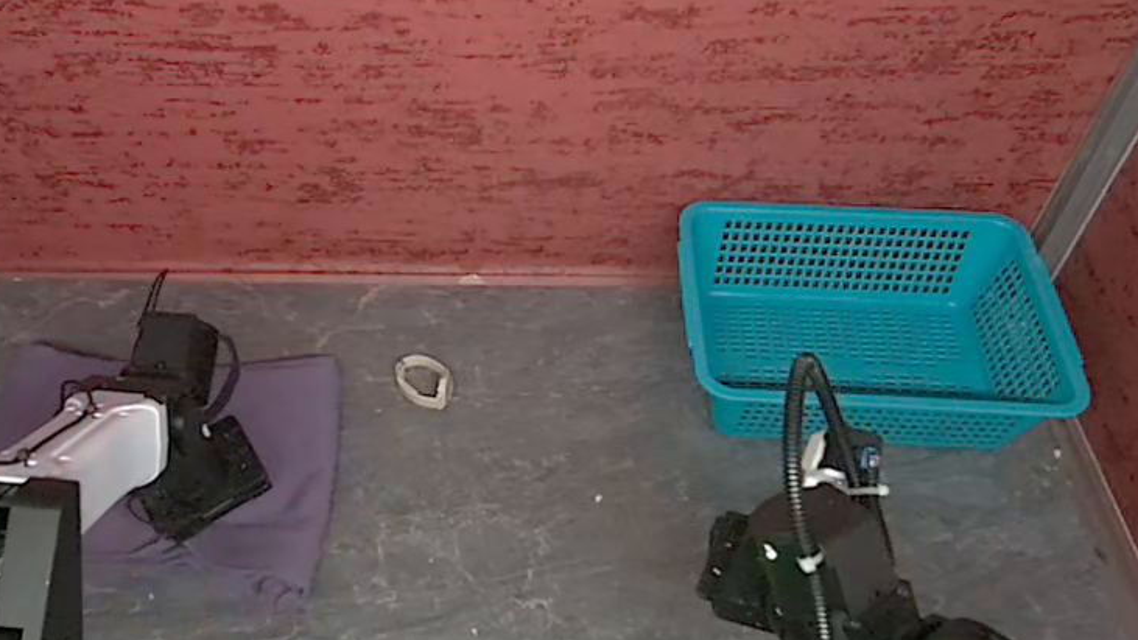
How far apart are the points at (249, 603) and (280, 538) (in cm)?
6.4
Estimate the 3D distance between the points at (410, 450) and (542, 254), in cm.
29.3
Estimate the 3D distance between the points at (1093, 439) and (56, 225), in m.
1.117
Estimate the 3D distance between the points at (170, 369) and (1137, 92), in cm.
92.2
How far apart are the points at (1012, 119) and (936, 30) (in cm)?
15.2
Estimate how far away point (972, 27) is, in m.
1.031
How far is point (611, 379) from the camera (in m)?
1.158
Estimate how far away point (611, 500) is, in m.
1.061
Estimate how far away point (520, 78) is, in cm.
106.0
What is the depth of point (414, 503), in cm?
105.6
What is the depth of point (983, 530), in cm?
104.6
